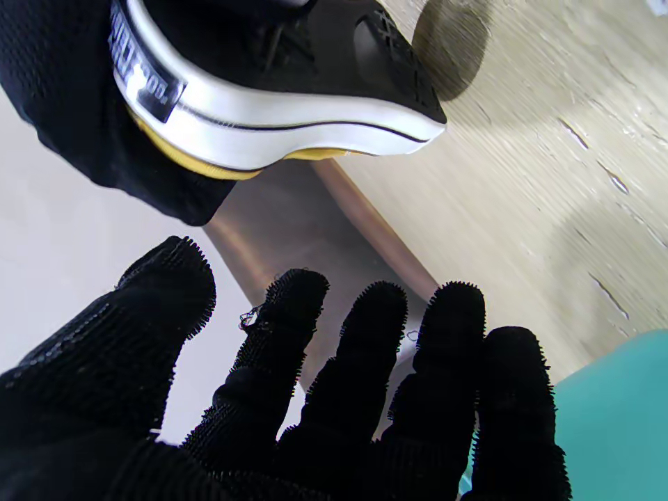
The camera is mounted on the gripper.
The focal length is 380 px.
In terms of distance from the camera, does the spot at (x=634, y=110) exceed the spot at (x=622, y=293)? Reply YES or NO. NO
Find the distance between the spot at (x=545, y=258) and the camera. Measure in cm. 28.6
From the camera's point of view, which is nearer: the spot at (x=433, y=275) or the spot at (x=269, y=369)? spot at (x=269, y=369)
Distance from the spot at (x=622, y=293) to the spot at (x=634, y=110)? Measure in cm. 11.5
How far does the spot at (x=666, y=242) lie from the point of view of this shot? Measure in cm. 20.3
